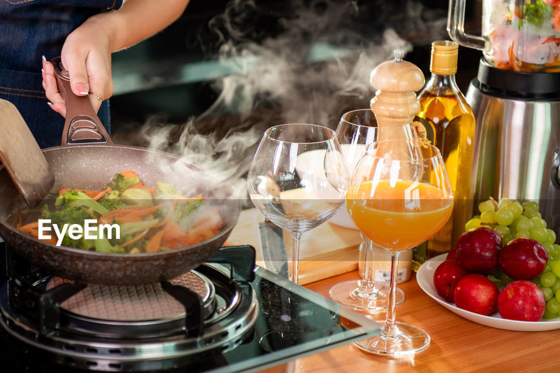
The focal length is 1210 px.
I want to know how far the wooden pepper grinder is from the camera. Give it in m. Leave out the unit.
1.37

Please report the distance between the lens and the spot at x=275, y=183. Give it in m. Leave out the unit.
1.27

Tell me which of the wine glass located at x=399, y=219 and the olive oil bottle is more distant from the lens.
olive oil bottle

The frying pan located at x=94, y=174 — depth (m)? Leave out the unit.
1.33

What's the camera depth reading for the spot at x=552, y=40 (m)? Leave out the unit.
1.48

Give the depth of the spot at x=485, y=336 relative to the camera. Give it in m. Leave out the unit.
1.29

Estimate how far from the lens the spot at x=262, y=329 is. Give it in m. Leave out the unit.
1.15

